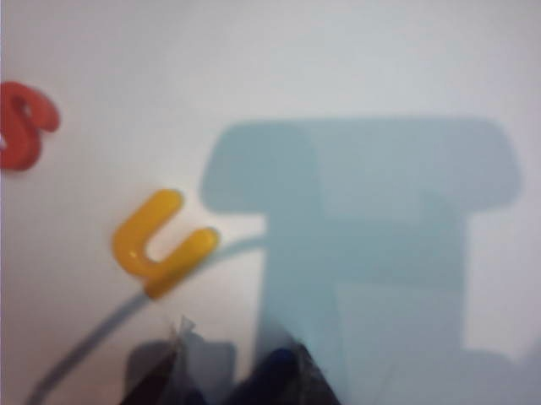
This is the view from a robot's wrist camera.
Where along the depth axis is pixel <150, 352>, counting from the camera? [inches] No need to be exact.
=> 4 inches
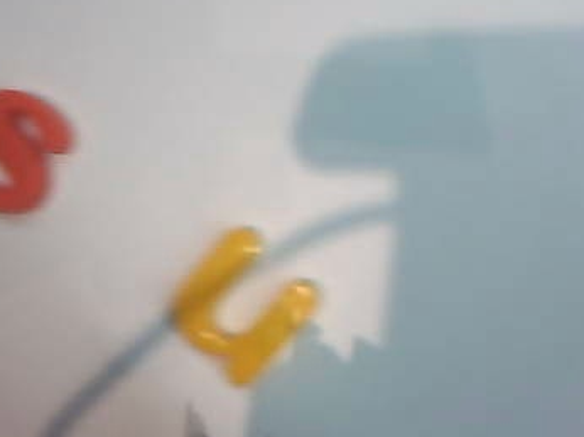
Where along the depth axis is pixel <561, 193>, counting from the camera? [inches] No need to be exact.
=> 6 inches
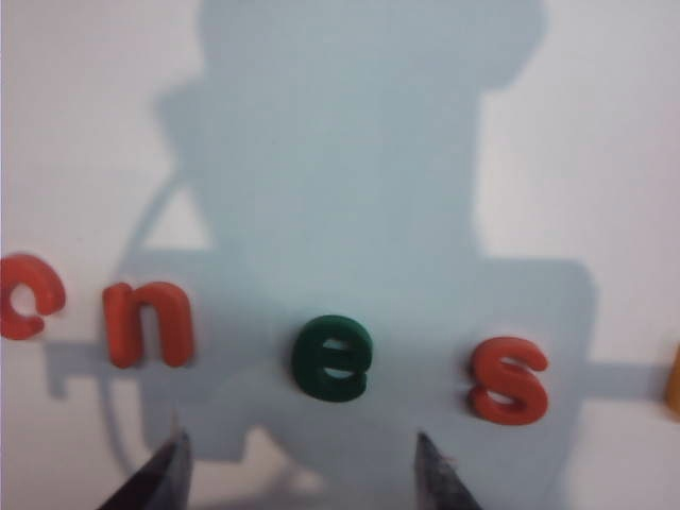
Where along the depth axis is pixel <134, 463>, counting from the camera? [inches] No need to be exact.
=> 6 inches
